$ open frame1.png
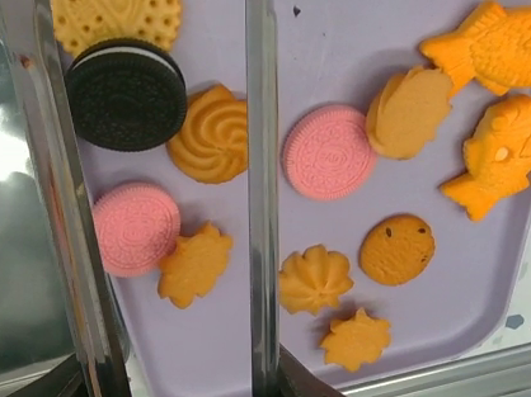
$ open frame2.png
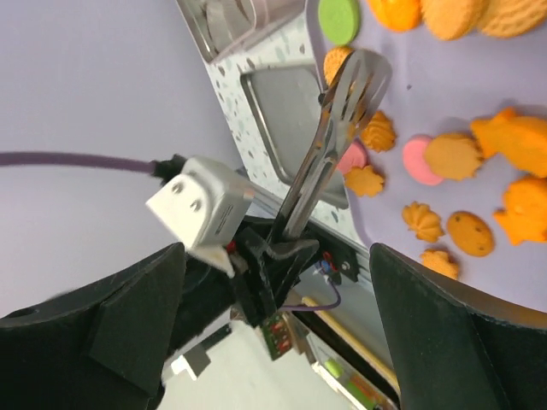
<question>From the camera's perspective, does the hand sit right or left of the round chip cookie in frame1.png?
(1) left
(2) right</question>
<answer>1</answer>
